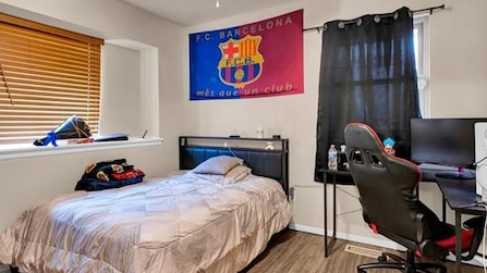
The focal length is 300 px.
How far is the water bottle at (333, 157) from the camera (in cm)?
298.0
